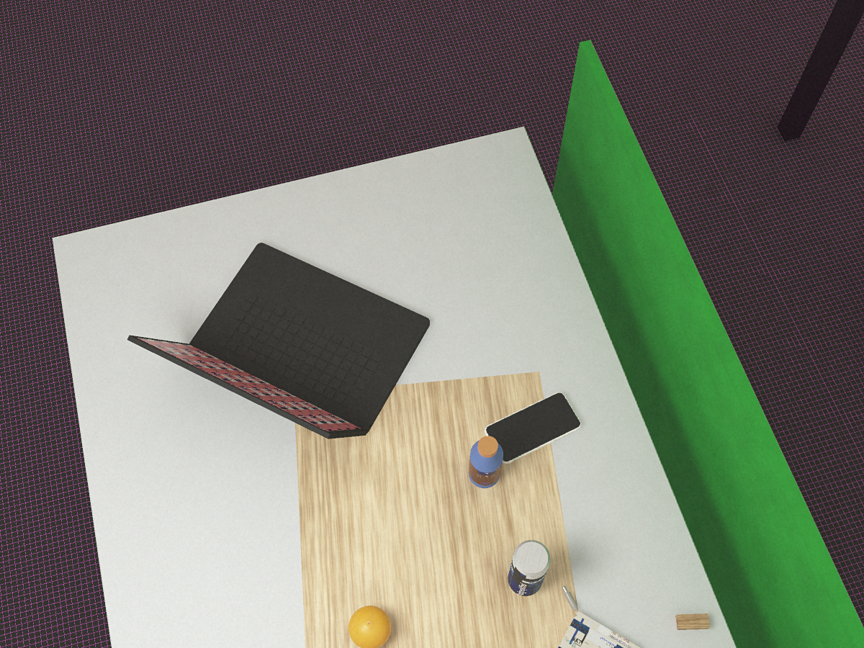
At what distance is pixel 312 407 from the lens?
65.70 inches

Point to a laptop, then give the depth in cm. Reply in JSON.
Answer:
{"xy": [302, 344], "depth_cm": 176.8}

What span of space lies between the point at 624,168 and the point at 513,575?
0.71 metres

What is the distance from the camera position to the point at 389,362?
1.75 metres

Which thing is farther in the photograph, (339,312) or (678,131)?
(678,131)

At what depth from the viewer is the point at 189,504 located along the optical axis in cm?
165.4

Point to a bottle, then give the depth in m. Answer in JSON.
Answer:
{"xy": [485, 462], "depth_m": 1.576}

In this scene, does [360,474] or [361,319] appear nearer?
[360,474]

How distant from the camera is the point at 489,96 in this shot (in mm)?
2904

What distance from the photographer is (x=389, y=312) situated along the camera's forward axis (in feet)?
5.89

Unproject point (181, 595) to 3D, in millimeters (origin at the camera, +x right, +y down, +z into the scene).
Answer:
(-383, 415, 1589)

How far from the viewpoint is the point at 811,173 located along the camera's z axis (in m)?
2.79

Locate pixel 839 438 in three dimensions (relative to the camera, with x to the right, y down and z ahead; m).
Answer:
(0.958, 0.268, 2.447)

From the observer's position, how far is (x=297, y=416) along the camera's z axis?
1511mm

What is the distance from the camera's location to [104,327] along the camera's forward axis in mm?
1796

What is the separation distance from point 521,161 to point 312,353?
1.796 feet

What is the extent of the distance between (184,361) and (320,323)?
11.78 inches

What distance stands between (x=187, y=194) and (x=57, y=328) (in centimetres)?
48.6
